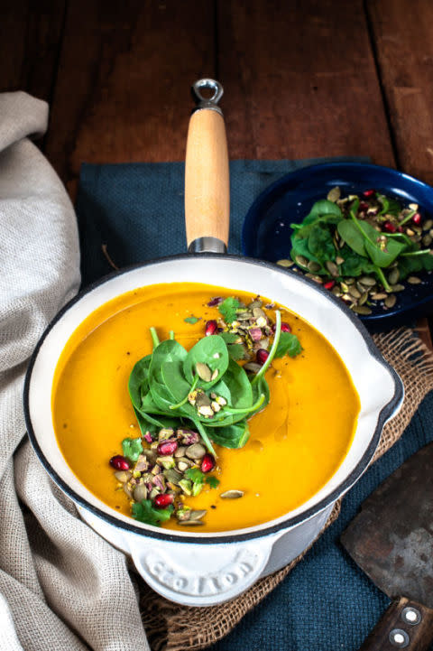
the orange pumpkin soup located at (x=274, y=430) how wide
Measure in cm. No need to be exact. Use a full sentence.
The span of the orange pumpkin soup located at (x=274, y=430) from edge to edge is 17 centimeters.
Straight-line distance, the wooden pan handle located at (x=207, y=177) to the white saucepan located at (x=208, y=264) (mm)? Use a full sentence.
A string stretched from the wooden pan handle located at (x=207, y=177) to the white saucepan located at (x=208, y=264) would measure 57 millimeters.
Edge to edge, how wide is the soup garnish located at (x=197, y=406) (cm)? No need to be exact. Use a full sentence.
A gripper closing on the soup garnish located at (x=197, y=406) needs an opening of about 7 centimeters.
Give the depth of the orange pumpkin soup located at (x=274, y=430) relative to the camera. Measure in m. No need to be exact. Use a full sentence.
The z-distance from the camera to the orange pumpkin soup located at (x=274, y=430) is 0.60 meters.
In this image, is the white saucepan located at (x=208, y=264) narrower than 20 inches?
Yes.
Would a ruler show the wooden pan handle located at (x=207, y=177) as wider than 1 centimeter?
Yes.
